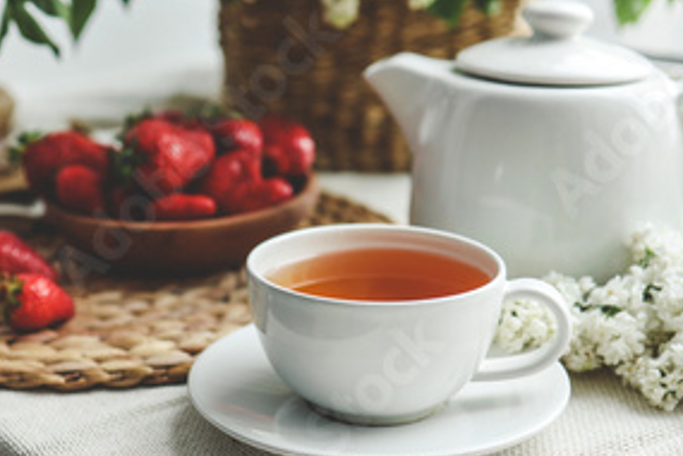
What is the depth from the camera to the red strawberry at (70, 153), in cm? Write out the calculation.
Edge pixels: (26, 175), (109, 147)
Actual size parallel to the image plane ≈ 7.3 cm
Size in the image = √((109 - 26)² + (175 - 147)²) = 88 px
Focal length ≈ 1060 px
Distance from the camera = focal length × actual size / size in the image = 1060 × 7.3 / 88 = 87.9 cm
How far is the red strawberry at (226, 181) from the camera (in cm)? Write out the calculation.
Edge pixels: (260, 153), (215, 202)
Actual size parallel to the image plane ≈ 5.3 cm
Size in the image = √((260 - 215)² + (202 - 153)²) = 67 px
Distance from the camera = focal length × actual size / size in the image = 1060 × 5.3 / 67 = 83.9 cm
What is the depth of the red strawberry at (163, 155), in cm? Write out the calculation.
Edge pixels: (123, 147), (215, 147)
Actual size parallel to the image plane ≈ 7.2 cm
Size in the image = 215 - 123 = 92 px
Distance from the camera = focal length × actual size / size in the image = 1060 × 7.2 / 92 = 83.0 cm
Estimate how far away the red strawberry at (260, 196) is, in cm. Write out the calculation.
Edge pixels: (219, 203), (292, 187)
Actual size parallel to the image plane ≈ 6.0 cm
Size in the image = √((292 - 219)² + (203 - 187)²) = 75 px
Distance from the camera = focal length × actual size / size in the image = 1060 × 6.0 / 75 = 84.8 cm
